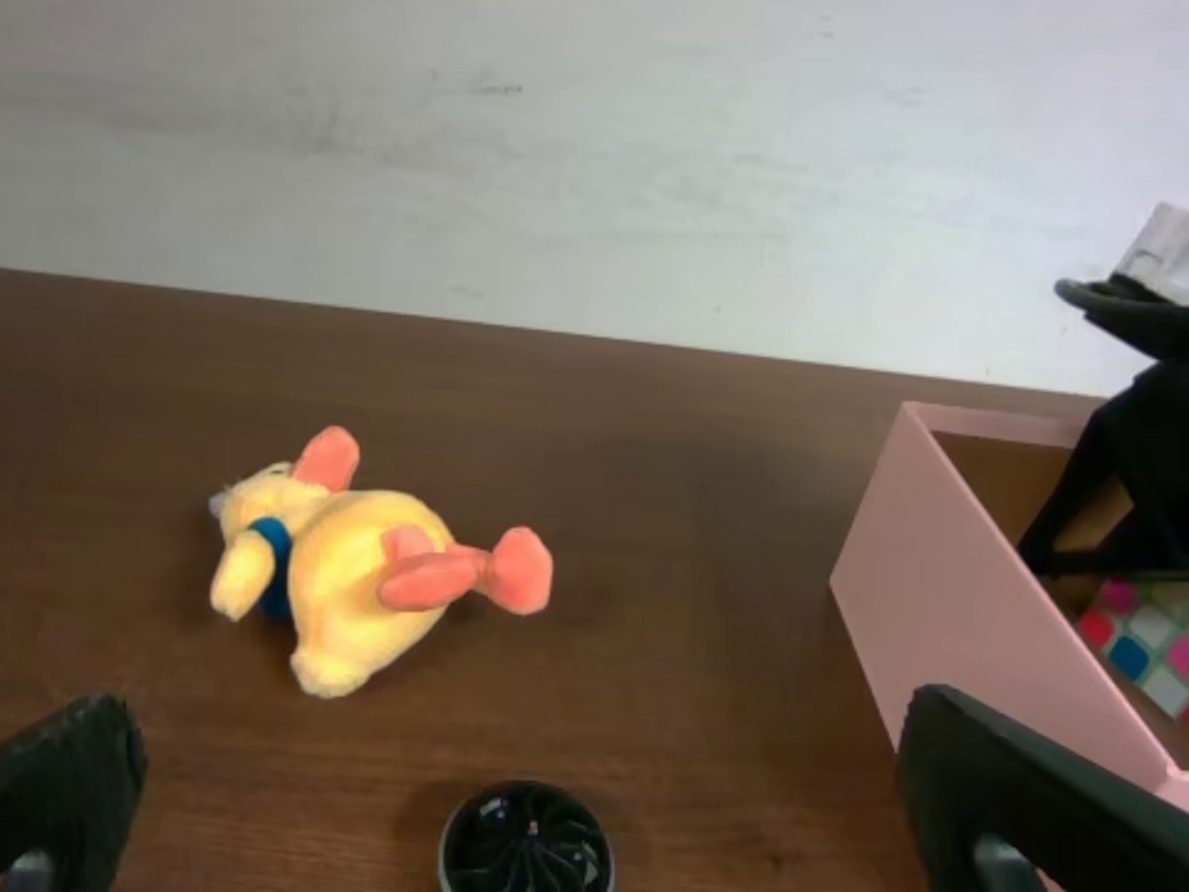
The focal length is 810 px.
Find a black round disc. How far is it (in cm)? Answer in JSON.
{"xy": [526, 843], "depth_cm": 23.9}
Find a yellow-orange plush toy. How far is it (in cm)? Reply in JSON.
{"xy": [350, 561], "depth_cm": 29.5}
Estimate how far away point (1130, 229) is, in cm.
56.6
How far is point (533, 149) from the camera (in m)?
0.554
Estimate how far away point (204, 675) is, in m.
0.307
